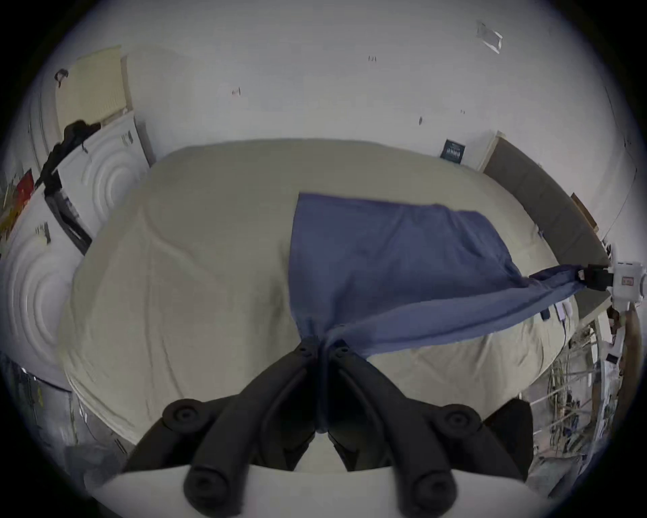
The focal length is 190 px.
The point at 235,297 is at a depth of twelve inches.
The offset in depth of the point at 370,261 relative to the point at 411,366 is three inches.
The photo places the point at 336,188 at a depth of twenty-one inches.
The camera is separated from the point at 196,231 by fifteen inches.
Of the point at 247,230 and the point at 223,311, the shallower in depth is the point at 223,311.
